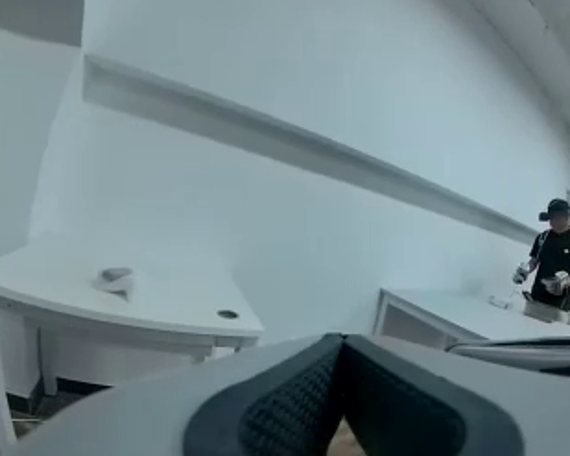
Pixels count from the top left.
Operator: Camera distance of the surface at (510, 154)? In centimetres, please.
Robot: 188.9
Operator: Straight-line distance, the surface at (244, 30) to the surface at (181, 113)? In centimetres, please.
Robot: 44.4
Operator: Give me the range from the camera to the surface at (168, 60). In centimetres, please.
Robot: 94.3
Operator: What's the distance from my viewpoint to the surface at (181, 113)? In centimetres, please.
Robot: 113.8
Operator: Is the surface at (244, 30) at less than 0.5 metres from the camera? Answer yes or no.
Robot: No
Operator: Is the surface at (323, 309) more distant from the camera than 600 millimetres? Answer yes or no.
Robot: Yes
